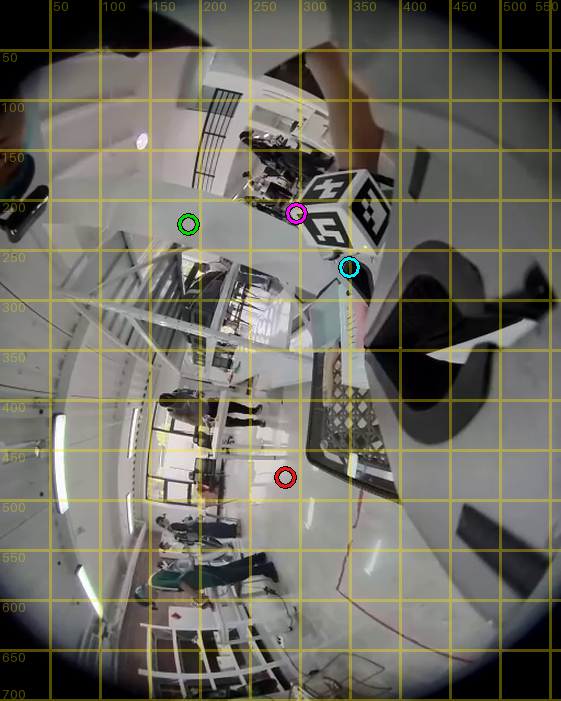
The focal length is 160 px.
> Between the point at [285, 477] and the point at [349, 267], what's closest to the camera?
The point at [349, 267]
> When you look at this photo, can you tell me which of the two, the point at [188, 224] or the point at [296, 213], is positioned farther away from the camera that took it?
The point at [188, 224]
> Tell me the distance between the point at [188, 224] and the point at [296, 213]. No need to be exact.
83 centimetres
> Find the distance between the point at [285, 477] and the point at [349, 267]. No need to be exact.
208 centimetres
